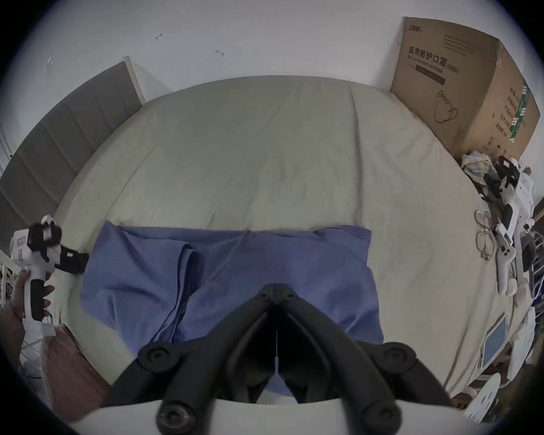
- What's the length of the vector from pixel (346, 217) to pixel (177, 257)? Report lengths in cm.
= 24.7
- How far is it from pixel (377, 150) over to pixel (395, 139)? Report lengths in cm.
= 11.1
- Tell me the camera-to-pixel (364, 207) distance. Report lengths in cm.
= 23.4
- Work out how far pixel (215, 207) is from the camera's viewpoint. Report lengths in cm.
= 24.8
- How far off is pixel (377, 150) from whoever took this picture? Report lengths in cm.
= 30.7
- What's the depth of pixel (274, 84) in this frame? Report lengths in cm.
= 56.9
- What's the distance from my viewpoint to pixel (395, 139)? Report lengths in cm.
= 33.7
